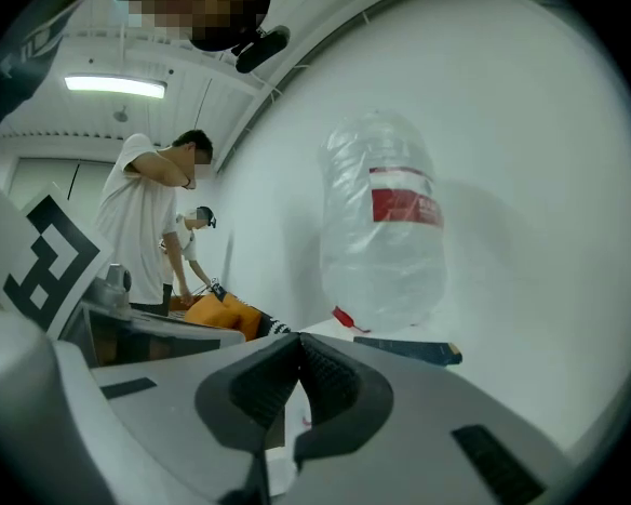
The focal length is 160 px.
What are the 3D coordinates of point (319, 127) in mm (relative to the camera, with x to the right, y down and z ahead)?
(31, -726, 816)

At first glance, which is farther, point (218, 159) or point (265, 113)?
point (218, 159)

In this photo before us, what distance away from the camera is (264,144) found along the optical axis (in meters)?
1.333

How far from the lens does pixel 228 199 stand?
191.7 centimetres

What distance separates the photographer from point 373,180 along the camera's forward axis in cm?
25.9

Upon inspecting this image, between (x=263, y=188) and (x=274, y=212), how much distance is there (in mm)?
329

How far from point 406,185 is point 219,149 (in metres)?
3.065

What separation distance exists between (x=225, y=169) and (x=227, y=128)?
29.52 inches

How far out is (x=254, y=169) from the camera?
140.4cm

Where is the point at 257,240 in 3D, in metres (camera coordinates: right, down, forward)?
(-0.430, -0.089, 1.170)

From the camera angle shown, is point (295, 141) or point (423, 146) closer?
point (423, 146)

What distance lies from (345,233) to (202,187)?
3.038 meters

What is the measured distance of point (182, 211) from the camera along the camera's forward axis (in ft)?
6.852

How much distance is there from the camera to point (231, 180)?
1.944 meters

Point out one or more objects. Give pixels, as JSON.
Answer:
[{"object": "person", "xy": [143, 224]}, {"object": "big clear bottle", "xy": [383, 224]}]

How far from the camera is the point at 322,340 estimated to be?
0.314 ft

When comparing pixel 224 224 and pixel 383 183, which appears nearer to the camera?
pixel 383 183

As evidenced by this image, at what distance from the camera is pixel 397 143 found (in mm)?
256
